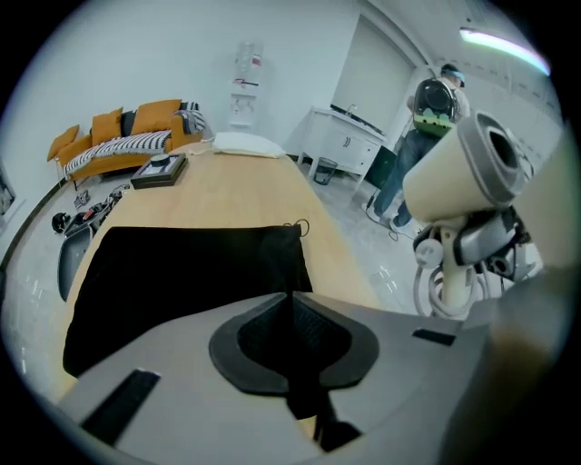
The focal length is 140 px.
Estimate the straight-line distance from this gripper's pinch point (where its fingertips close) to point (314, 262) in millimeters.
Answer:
106

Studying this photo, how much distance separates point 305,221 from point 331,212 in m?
0.965

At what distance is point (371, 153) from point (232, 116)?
178.1 centimetres

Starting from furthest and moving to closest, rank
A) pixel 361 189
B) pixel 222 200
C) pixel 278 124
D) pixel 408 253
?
1. pixel 361 189
2. pixel 278 124
3. pixel 408 253
4. pixel 222 200

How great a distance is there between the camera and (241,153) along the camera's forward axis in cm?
45.6

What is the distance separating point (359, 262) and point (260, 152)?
85.9cm

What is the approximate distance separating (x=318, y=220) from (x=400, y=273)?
1.058 metres

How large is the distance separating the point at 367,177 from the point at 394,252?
1684mm

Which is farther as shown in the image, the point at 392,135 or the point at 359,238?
the point at 392,135

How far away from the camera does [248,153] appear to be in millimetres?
461

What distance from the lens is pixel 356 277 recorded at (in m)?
0.208

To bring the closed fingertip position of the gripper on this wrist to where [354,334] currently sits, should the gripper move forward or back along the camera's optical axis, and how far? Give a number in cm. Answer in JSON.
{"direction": "back", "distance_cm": 5.7}

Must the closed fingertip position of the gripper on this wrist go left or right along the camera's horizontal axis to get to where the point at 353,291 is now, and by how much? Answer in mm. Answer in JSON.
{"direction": "right", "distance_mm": 90}

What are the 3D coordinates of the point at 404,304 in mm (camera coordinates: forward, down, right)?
(691, 513, 773)

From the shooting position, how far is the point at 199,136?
3.709 feet

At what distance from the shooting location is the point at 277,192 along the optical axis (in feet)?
1.066

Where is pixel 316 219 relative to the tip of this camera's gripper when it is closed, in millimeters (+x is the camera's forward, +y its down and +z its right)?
(178, -74, 49)

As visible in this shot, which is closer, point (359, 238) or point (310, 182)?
point (359, 238)

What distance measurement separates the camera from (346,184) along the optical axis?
1733 millimetres

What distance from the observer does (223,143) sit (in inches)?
17.49

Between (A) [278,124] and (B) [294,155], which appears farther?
(B) [294,155]

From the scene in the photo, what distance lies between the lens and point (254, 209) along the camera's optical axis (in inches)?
10.45

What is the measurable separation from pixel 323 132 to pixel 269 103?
2.341ft

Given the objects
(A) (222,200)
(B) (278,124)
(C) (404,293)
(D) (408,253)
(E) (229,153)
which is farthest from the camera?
(B) (278,124)

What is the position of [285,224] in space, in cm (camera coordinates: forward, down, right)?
(25.4, -0.7, -0.7)

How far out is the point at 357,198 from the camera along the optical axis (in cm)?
153.4

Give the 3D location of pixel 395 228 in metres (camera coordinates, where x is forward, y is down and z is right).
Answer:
(1.304, -0.003, 1.177)
